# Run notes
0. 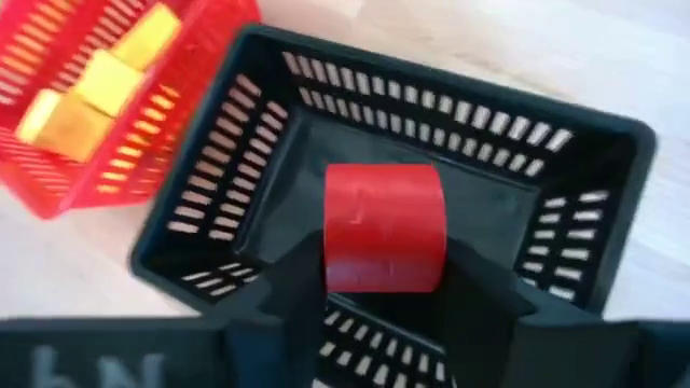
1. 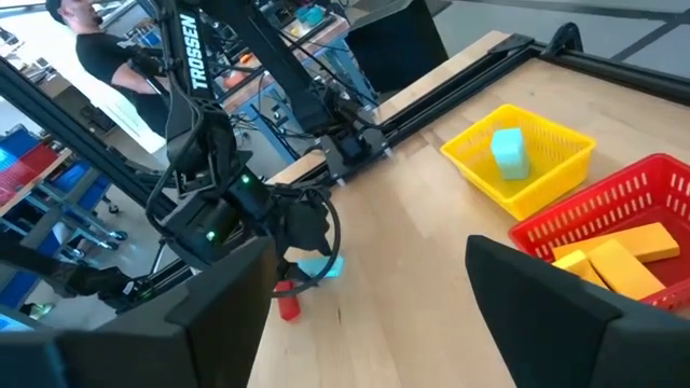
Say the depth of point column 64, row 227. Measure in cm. 337.2
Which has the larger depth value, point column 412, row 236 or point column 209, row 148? point column 412, row 236
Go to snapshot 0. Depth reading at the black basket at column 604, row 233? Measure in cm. 10.9
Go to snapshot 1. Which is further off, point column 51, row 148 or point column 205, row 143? point column 51, row 148
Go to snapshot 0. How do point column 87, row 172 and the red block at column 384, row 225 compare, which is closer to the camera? red block at column 384, row 225
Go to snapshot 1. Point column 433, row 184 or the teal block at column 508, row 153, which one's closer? teal block at column 508, row 153
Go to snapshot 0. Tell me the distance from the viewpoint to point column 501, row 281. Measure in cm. 7.3
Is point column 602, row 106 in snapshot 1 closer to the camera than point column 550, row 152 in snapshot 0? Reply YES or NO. NO
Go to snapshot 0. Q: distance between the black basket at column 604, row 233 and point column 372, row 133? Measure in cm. 11.2
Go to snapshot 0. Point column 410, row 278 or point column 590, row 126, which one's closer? point column 410, row 278
